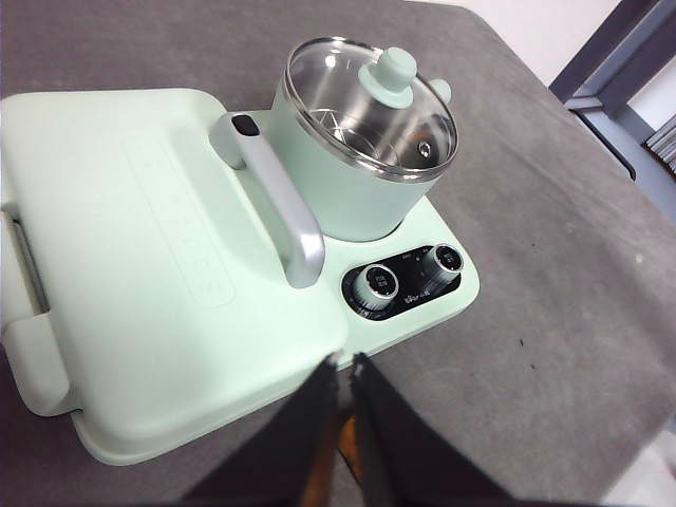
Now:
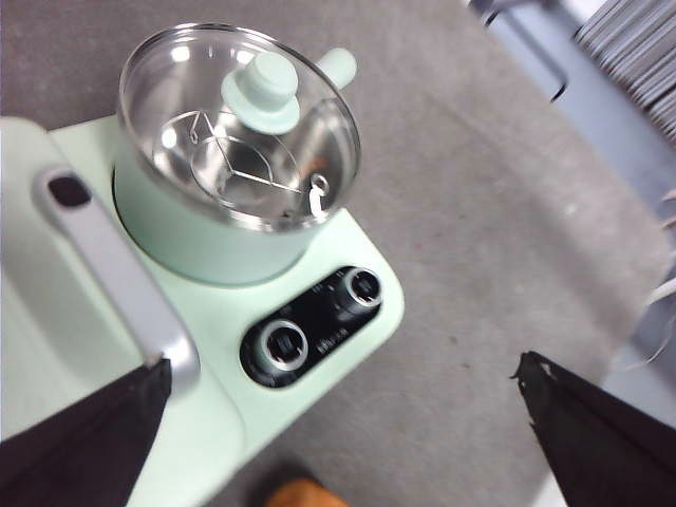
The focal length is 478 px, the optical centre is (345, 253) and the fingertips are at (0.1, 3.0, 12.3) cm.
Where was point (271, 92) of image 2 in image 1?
[398, 73]
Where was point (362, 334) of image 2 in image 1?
[442, 299]
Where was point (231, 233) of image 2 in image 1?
[355, 175]
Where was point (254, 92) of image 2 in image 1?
[384, 74]
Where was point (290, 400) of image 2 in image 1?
[382, 330]
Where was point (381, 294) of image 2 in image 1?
[461, 269]
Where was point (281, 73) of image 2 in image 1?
[406, 62]
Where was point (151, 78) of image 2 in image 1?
[308, 71]
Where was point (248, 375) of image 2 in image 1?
[347, 303]
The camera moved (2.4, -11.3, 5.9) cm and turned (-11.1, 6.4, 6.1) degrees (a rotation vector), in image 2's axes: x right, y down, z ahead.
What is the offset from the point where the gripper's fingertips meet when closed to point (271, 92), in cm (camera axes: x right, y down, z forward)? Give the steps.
Same point in image 1: (398, 73)
Lens distortion: small
With the camera's turn undone = (398, 73) rotated by (11.1, -6.4, -6.1) degrees = (320, -44)
Shift in y = -44 - 92 = -136 px
Pixels from centre = -44 - 253 = -297 px
Depth = (focal length * move down - pixels from centre * move ahead) / shift = (478 * (-11.3) - (-297) * 5.9) / (-136) = (-5401.4 - (-1752.3)) / (-136) = -3649.1 / (-136) = 26.8 cm
Right of the camera = (x - centre x) * depth / focal length = (271 - 345) * 26.8 / 478 = -4.1 cm
Down from the camera = (y - centre y) * depth / focal length = (92 - 253) * 26.8 / 478 = -9.0 cm
From the fingertips = (right, down, depth) - fingertips = (-4.1, -9.0, 26.8) - (0.1, 3.0, 12.3) = (-4.2, -12.0, 14.5) cm
Would closing now pinch that exact spot? no
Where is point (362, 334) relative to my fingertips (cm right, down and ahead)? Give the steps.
Same point in image 1: (442, 299)
Lens distortion: small
With the camera's turn undone = (442, 299) rotated by (11.1, -6.4, -6.1) degrees = (387, 199)
Shift in y = 199 - 334 = -135 px
Pixels from centre = 199 - 253 = -54 px
Depth = (focal length * move down - pixels from centre * move ahead) / shift = (478 * (-11.3) - (-54) * 5.9) / (-135) = (-5401.4 - (-318.6)) / (-135) = -5082.8 / (-135) = 37.7 cm
Right of the camera = (x - centre x) * depth / focal length = (362 - 345) * 37.7 / 478 = 1.3 cm
Down from the camera = (y - centre y) * depth / focal length = (334 - 253) * 37.7 / 478 = 6.4 cm
From the fingertips = (right, down, depth) - fingertips = (1.3, 6.4, 37.7) - (0.1, 3.0, 12.3) = (1.2, 3.4, 25.4) cm
Would closing now pinch that exact spot? no
